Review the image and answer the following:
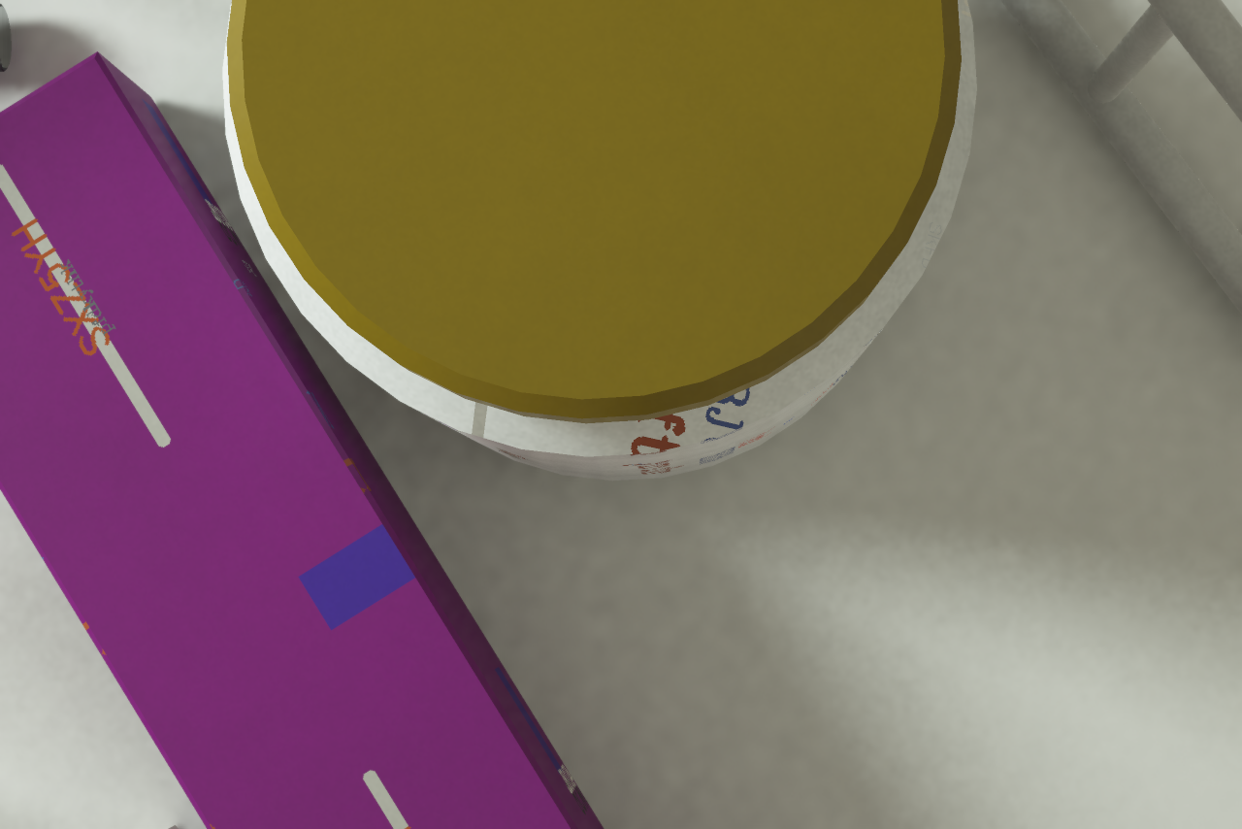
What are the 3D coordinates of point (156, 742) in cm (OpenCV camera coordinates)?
(-6.5, 4.6, 38.7)

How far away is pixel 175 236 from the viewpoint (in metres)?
0.390

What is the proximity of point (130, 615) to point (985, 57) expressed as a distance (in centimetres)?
15.5

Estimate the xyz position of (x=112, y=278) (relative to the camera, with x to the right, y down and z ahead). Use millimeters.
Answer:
(-71, -19, 390)

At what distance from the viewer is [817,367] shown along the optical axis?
320mm

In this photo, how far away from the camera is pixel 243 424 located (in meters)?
0.389

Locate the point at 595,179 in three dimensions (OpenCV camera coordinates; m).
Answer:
(-0.003, -0.026, 0.304)

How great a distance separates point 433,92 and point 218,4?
138mm

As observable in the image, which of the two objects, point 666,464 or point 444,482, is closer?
point 666,464

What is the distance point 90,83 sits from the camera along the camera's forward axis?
39.2cm

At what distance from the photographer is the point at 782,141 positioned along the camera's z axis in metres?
0.303

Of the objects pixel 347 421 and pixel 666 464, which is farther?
pixel 347 421

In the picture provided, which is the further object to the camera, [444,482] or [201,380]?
[444,482]

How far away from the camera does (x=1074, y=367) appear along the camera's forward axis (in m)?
0.427

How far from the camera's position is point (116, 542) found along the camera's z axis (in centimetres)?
38.8

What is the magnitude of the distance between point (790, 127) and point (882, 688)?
0.471ft

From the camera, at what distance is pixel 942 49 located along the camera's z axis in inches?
11.94

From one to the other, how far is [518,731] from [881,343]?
0.087 metres

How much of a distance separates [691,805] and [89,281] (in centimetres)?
12.1

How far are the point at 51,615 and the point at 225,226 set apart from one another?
0.066 m

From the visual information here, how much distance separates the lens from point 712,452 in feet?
1.202
